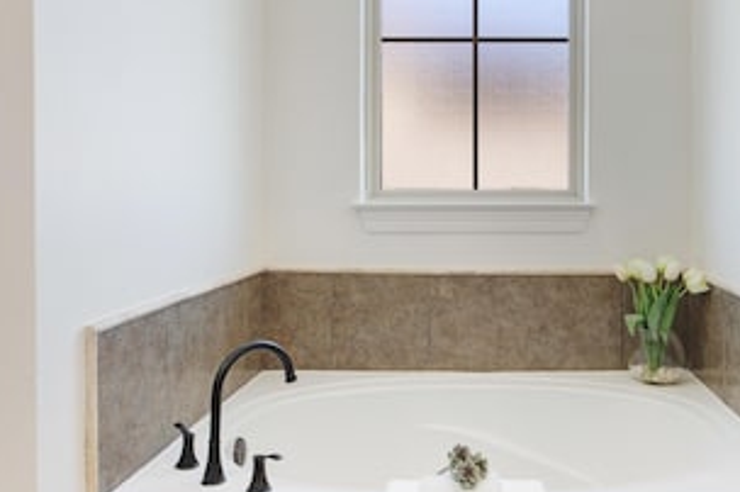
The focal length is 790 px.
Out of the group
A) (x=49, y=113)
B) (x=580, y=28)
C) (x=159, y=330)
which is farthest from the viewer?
(x=580, y=28)

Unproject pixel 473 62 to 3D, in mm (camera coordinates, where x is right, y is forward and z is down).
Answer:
(369, 2732, -650)

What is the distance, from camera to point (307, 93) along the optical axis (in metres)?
2.71

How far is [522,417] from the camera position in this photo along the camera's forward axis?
2.43m

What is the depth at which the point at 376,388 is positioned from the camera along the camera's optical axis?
255 cm

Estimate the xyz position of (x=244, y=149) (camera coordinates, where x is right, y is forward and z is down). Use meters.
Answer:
(-0.37, 2.55, -0.30)

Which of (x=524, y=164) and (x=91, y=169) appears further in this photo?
(x=524, y=164)

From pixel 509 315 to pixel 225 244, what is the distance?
939 mm

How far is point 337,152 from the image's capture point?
272 centimetres

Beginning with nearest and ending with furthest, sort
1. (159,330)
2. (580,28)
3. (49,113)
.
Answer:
(49,113)
(159,330)
(580,28)

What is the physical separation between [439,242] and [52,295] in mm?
1432

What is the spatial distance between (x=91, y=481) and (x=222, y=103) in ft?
3.63

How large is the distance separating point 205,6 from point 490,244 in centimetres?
116

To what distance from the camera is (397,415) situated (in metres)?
2.51

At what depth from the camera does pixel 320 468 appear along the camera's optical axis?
236 centimetres

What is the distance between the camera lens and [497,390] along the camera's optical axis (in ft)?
8.19

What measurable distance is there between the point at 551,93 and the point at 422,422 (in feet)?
3.90

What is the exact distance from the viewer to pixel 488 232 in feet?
8.73

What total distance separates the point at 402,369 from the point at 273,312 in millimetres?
471

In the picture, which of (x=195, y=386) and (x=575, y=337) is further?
(x=575, y=337)

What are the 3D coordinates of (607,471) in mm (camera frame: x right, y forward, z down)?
(671, 2191, 632)

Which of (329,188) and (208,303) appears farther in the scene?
(329,188)

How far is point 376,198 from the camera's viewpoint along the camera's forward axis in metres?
2.77
